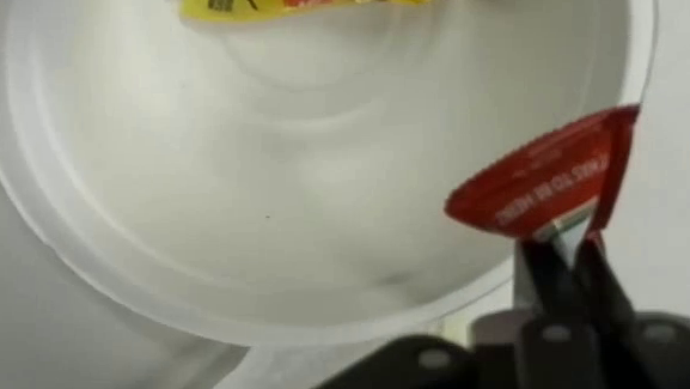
- Guess how far the round white bowl at (286, 138) is from the lens. (in centimetres) Leave out the unit.
= 26.2
- Which of the point at (349, 101) and the crimped red sachet at (535, 188) is at the front, depth-wise?
= crimped red sachet at (535, 188)
- What distance is there between the crimped red sachet at (535, 188) and the round white bowl at (286, 138), in centimetres? Leave out the unit.
= 11.9
- Depth reading at the point at (179, 93), in centimetres? Leave out the unit.
= 24.5
- how much further back is the point at (352, 6) compared to the point at (506, 214)
(in centimetres) Leave out the unit.
= 8.5
- Tell me the distance between the camera and the point at (657, 357). (in centimetres) Leave out the unit.
= 11.9
- In terms of distance from the camera, does the point at (229, 212) exceed the point at (105, 162)? Reply YES or NO.
= YES.
